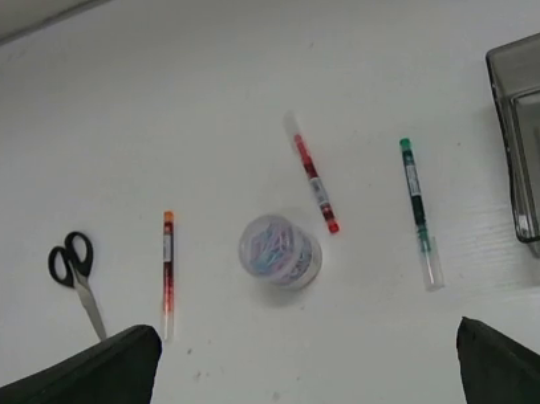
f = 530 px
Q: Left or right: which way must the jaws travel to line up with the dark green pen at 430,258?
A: right
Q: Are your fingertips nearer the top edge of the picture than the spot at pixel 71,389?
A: yes
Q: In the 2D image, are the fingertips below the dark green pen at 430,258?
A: yes
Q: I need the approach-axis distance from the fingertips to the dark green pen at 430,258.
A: 21.0 cm
